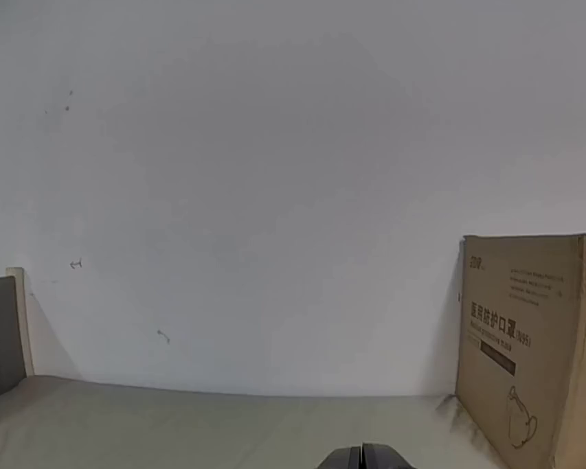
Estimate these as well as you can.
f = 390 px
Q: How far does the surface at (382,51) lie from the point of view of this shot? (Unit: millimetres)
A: about 1135 mm
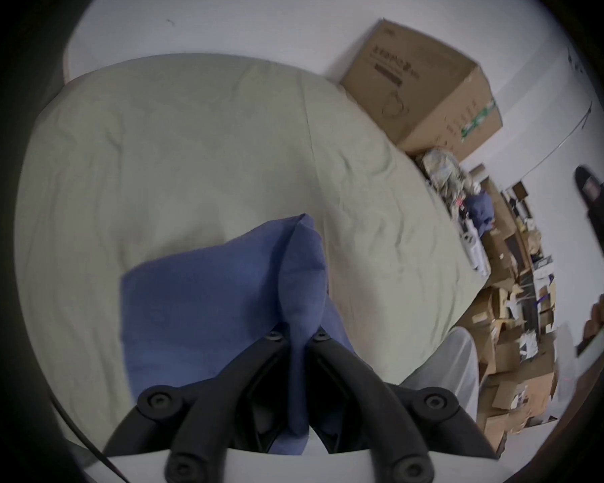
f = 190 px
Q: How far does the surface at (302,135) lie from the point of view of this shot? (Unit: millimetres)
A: about 375 mm
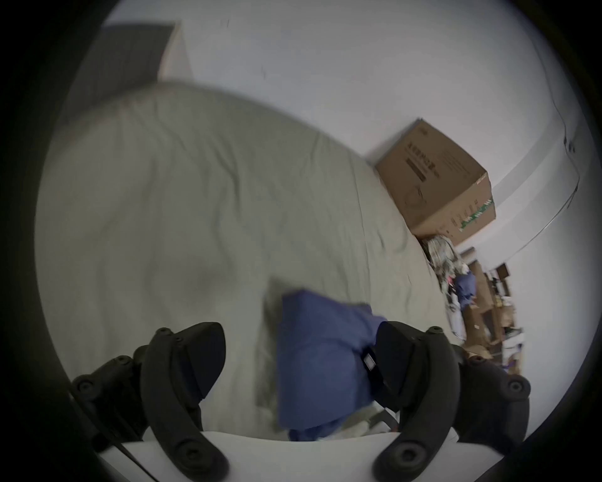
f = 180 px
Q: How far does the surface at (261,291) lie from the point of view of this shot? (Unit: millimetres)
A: about 237 mm
